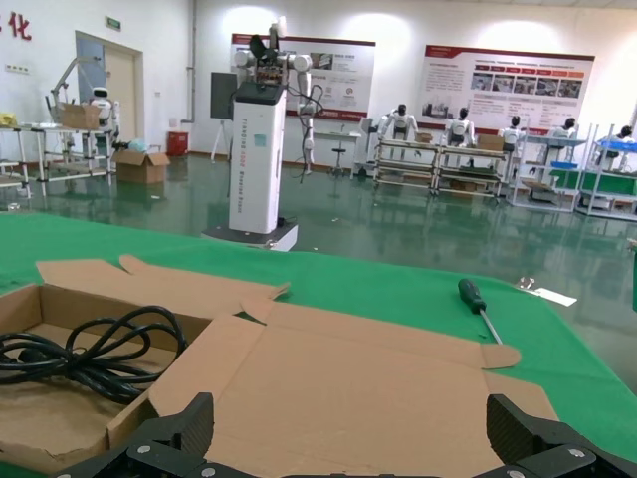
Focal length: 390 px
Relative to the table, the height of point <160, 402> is 2 inches.
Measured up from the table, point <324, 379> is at 2 inches.
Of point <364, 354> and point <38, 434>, point <38, 434> is lower.
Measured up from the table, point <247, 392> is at 2 inches.
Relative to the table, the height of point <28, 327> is 0 inches.
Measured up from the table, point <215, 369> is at 2 inches.
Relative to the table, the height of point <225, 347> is 2 inches.
